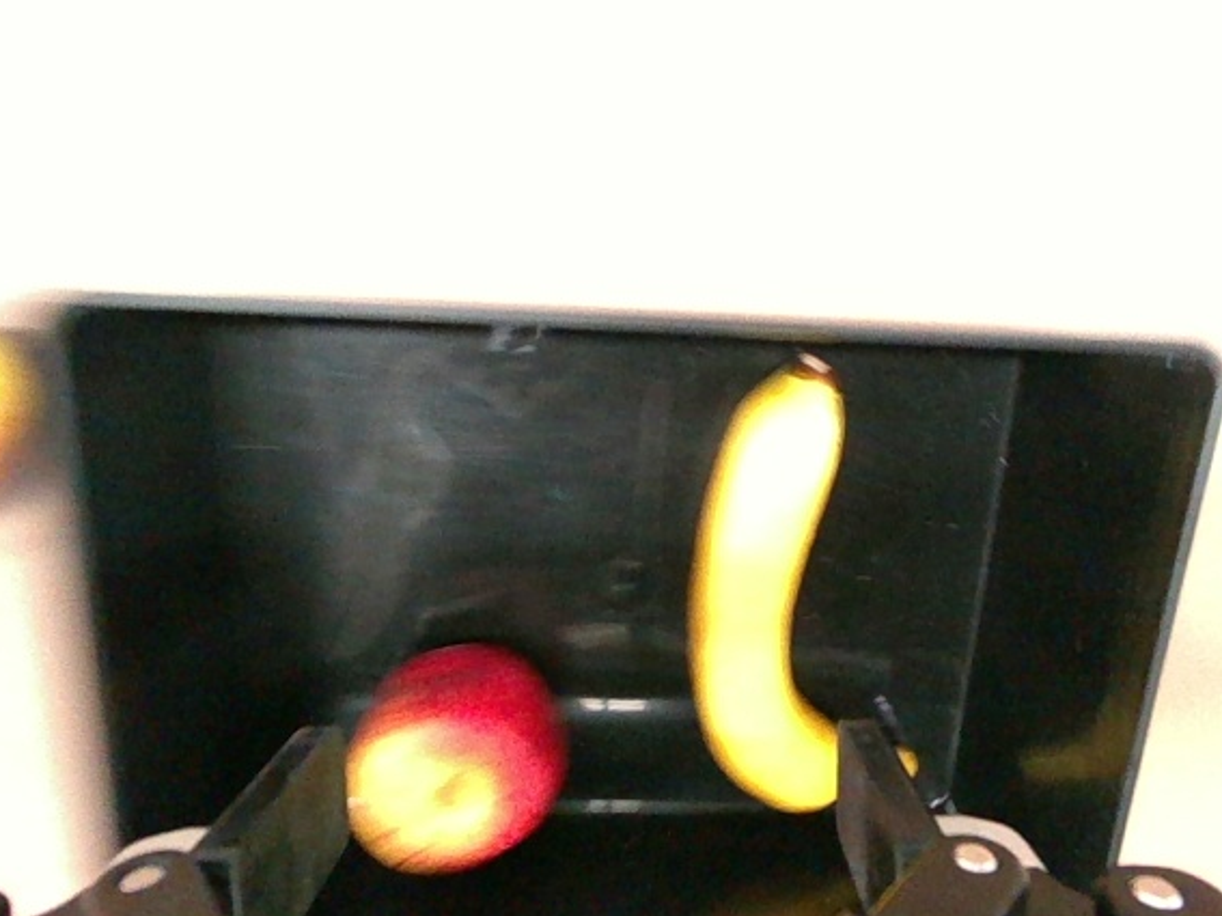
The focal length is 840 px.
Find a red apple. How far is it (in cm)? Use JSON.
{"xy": [460, 753], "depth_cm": 28.1}
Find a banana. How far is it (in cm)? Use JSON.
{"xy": [761, 591], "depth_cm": 30.6}
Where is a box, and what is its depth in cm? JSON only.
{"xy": [214, 507], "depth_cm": 30.3}
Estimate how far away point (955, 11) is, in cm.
28.5
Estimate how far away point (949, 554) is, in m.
0.337
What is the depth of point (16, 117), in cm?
27.7
